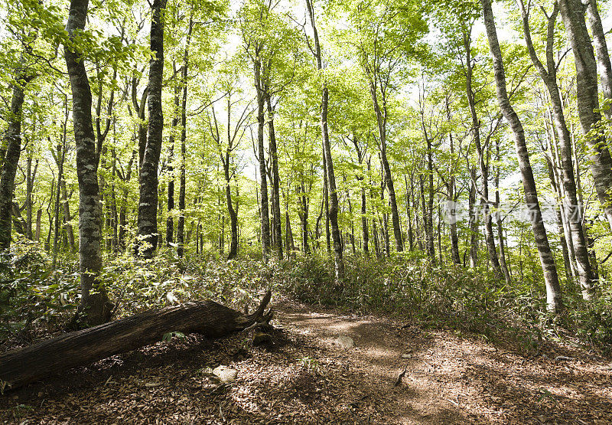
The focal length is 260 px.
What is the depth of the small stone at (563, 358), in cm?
469.1
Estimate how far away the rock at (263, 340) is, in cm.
467.2
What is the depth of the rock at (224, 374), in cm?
371.1
